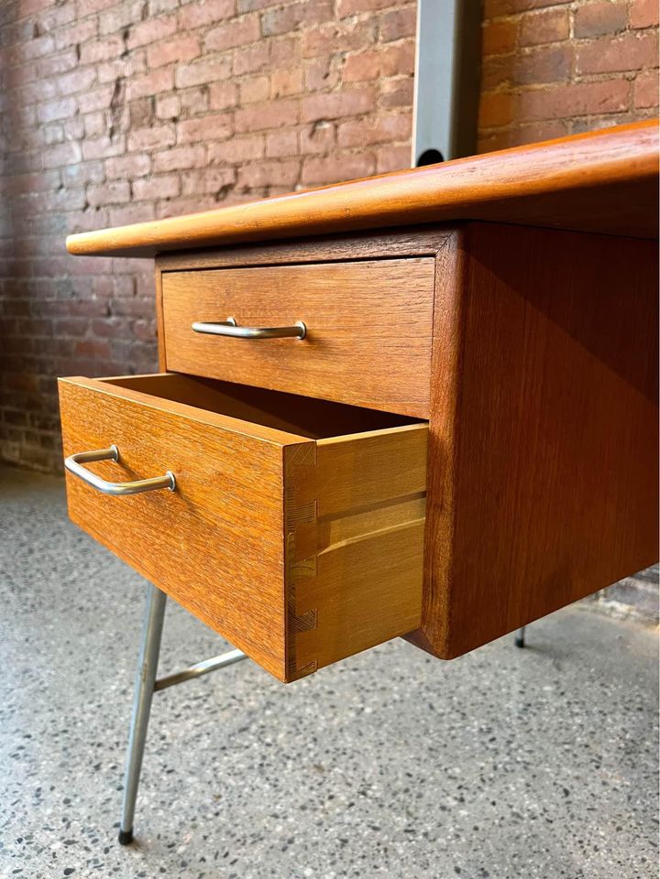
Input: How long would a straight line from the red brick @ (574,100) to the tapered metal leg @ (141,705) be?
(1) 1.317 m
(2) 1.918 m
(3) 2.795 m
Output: 1
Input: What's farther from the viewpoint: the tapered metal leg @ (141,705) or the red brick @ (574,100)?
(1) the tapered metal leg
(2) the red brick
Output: 2
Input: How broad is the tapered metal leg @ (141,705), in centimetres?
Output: 2.3 cm
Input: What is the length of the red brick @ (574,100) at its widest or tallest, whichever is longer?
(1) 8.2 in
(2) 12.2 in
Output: 1
